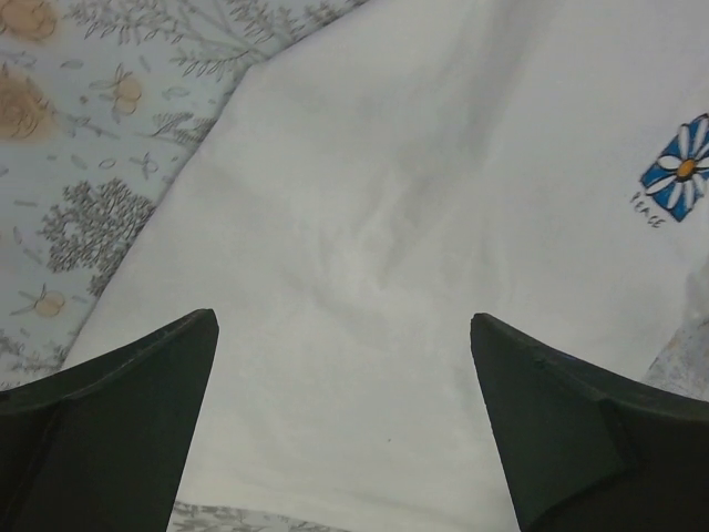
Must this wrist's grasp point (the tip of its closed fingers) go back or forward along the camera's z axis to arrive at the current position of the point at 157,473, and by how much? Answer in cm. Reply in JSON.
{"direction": "back", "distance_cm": 4.3}

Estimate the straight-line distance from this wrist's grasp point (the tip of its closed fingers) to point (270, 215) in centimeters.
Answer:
12.0

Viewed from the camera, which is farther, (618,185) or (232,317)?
(618,185)

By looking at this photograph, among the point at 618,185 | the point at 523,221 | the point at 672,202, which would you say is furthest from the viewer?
the point at 672,202

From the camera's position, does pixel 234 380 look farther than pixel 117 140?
Yes

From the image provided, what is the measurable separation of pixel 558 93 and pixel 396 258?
15.8cm

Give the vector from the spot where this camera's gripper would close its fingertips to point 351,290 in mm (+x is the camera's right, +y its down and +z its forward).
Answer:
(5, -4, 139)

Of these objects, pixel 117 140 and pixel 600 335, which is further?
pixel 600 335

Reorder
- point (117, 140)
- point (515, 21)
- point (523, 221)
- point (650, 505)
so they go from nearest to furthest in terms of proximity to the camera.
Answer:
point (650, 505), point (117, 140), point (515, 21), point (523, 221)

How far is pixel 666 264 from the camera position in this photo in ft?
1.315

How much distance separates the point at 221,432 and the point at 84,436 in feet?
0.767

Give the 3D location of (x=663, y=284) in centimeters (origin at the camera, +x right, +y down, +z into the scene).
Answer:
(30.3, 1.4, 40.9)

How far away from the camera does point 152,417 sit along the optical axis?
0.102m

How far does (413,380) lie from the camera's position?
0.337 metres

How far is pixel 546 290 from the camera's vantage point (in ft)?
1.164

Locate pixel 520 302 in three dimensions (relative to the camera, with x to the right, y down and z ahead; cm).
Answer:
(14.0, 2.6, 34.9)

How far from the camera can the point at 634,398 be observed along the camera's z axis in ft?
0.254

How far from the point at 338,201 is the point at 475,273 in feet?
0.409

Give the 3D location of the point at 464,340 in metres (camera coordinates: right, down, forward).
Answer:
(0.093, 0.056, 0.341)

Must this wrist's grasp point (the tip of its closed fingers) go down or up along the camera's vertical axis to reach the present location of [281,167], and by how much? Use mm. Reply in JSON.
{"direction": "up", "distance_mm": 75}

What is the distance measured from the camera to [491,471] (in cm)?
41.6

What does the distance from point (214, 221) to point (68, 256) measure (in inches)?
2.96

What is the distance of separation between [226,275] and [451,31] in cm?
19.3

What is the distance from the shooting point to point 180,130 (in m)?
0.218

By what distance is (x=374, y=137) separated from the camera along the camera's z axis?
0.256 metres

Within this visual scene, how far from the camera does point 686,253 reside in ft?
1.333
